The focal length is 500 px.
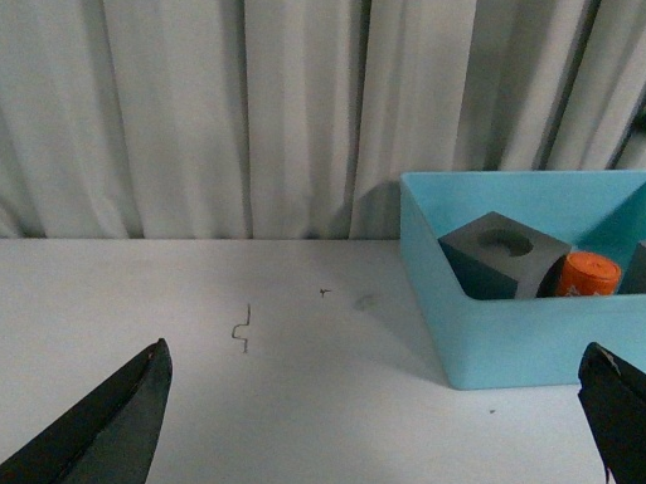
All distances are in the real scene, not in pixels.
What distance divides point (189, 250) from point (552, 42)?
1.489 ft

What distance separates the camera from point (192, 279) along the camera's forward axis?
0.56m

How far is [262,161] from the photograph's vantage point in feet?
1.83

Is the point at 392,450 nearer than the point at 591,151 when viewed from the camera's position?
Yes

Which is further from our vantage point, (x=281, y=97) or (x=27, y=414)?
(x=281, y=97)

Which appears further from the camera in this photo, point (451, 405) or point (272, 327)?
point (272, 327)

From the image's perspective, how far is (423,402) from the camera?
16.41 inches

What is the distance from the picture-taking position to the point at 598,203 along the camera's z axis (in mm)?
602

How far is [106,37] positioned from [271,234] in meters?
0.28

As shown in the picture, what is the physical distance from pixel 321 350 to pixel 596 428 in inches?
15.03

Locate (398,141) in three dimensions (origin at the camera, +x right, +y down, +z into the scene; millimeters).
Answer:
(82, -110, 547)

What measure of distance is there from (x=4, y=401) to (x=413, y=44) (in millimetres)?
484

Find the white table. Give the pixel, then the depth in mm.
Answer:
[170, 312], 508 mm

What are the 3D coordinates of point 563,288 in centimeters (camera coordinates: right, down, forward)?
(22.3, 4.3, 46.5)

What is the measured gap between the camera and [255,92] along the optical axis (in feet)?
1.68

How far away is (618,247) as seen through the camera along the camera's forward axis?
2.067 ft

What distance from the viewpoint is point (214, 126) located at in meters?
0.54

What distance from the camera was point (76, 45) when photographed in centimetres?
48.8
